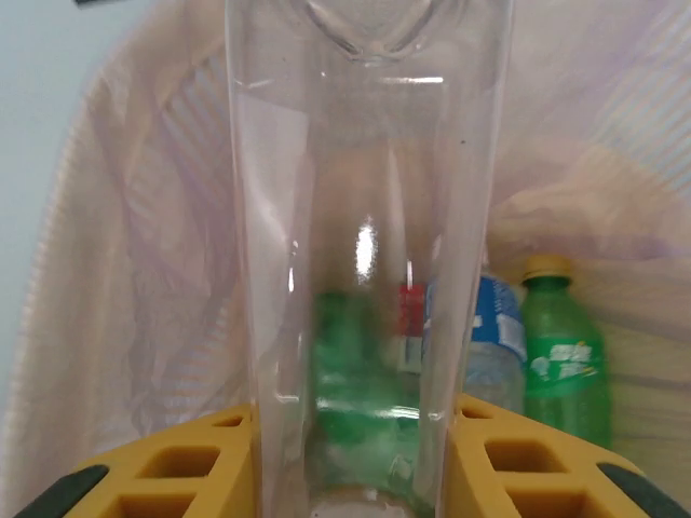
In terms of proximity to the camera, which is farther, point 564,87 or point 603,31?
point 564,87

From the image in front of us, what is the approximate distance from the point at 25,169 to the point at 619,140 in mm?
315

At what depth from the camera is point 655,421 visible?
8.92 inches

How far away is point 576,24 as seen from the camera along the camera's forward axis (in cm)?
14.8

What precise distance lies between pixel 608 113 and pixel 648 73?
0.022m

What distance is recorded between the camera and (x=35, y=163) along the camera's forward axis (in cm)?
24.8

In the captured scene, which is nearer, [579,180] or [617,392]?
[579,180]

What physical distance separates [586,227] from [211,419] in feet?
0.790

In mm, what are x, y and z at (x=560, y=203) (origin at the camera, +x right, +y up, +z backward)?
(129, 33, -247)

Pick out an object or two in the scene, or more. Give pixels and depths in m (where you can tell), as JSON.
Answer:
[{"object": "clear plastic bottle", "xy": [366, 216]}, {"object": "green bottle", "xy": [566, 362], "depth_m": 0.250}]

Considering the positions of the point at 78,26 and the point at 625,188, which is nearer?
the point at 625,188

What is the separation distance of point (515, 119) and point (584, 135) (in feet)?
0.116

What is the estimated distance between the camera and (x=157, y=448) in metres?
0.068

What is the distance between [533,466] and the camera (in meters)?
0.065

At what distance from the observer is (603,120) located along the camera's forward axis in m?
0.186

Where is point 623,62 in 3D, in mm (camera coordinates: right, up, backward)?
(107, 75, -160)

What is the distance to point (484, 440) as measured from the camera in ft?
0.225

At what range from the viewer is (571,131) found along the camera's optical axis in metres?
0.197
